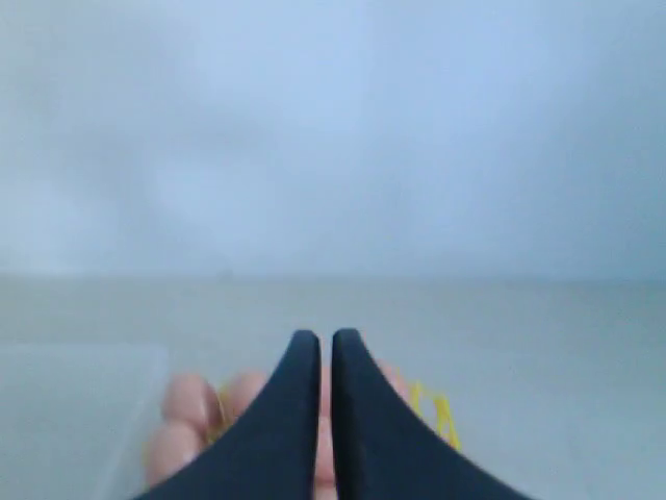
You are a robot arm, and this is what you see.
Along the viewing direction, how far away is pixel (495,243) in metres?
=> ~0.590 m
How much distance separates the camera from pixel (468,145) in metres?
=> ~0.535 m
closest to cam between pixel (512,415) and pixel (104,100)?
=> Pixel (512,415)
